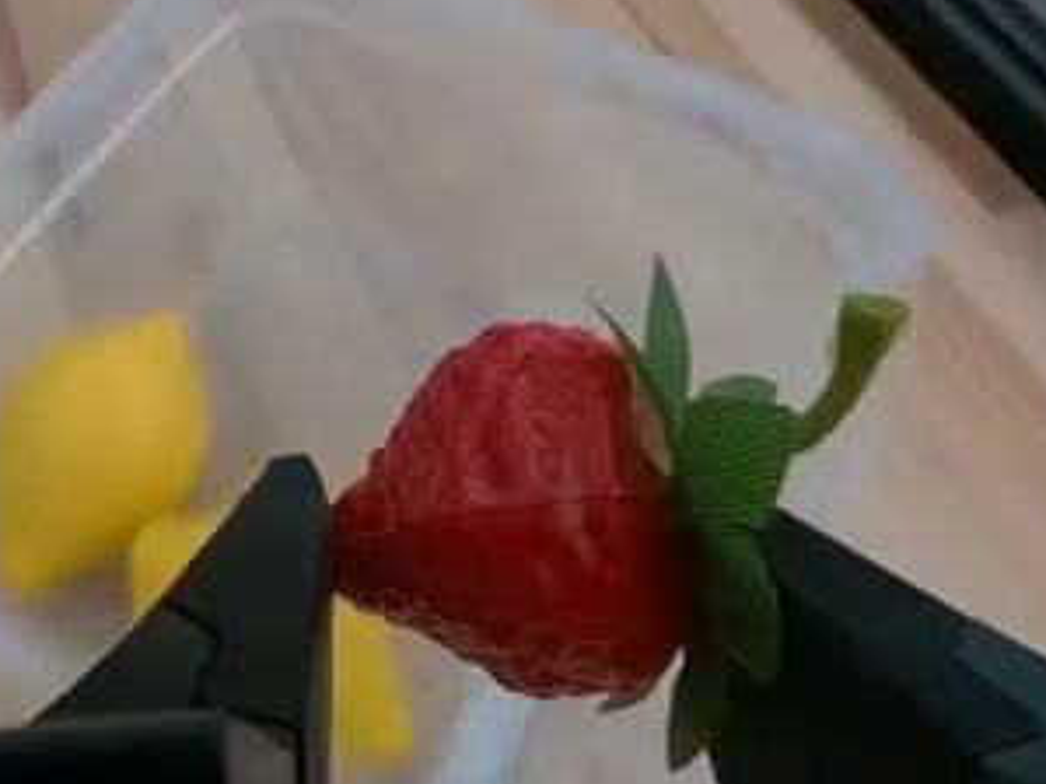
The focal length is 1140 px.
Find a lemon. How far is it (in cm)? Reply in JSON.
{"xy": [99, 442], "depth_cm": 22.0}
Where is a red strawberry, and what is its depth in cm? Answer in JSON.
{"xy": [509, 547], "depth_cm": 9.2}
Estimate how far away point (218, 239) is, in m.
0.298
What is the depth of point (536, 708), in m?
0.234
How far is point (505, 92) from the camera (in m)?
0.328
